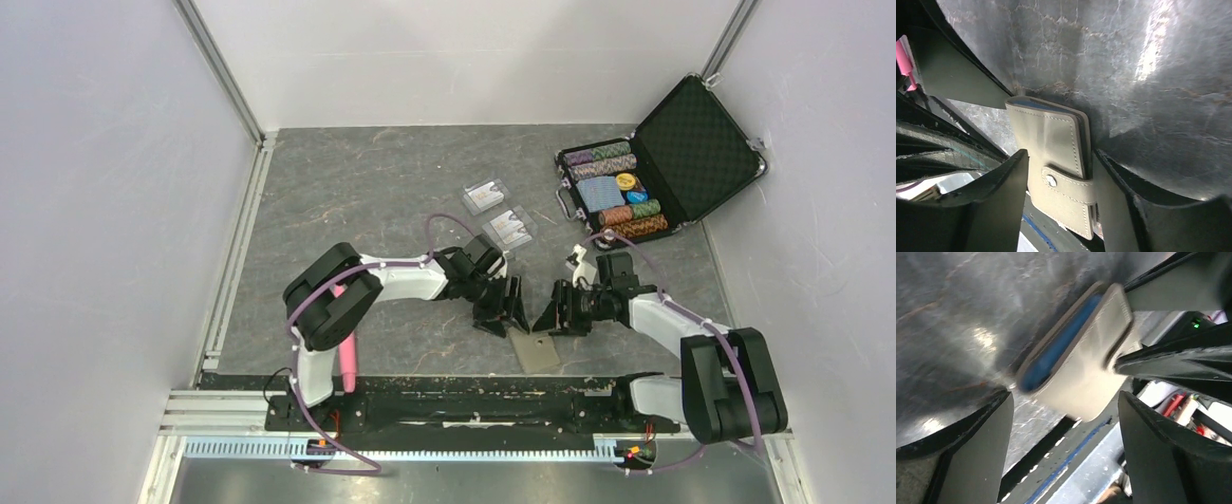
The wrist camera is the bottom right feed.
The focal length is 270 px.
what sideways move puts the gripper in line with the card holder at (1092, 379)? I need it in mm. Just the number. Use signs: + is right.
18
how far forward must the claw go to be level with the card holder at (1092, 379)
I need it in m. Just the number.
0.021
